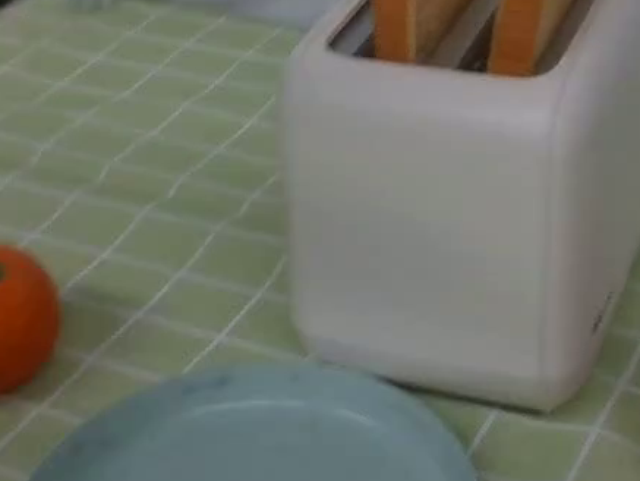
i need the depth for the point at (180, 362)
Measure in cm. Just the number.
64.9
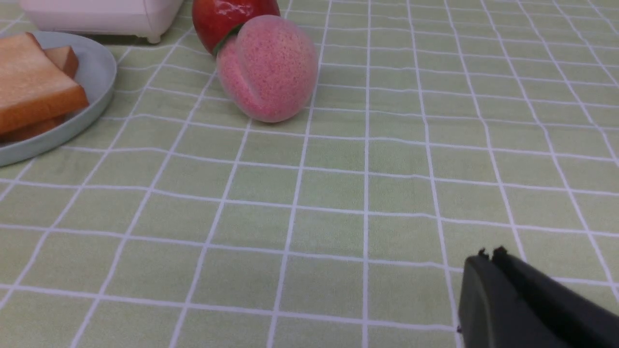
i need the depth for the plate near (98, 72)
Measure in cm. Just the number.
39.4
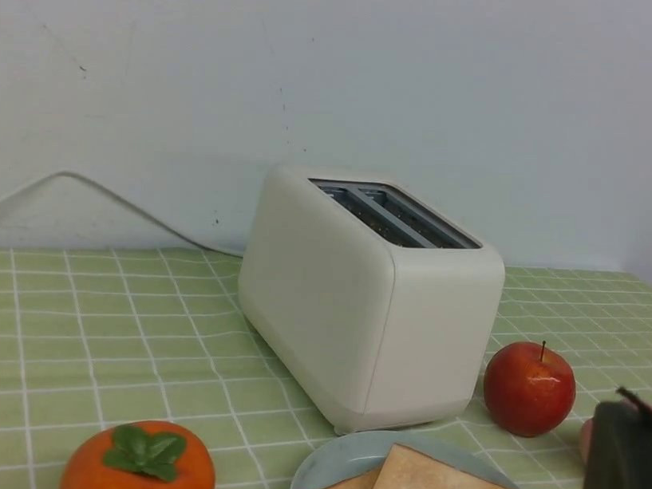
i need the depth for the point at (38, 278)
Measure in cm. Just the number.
71.5
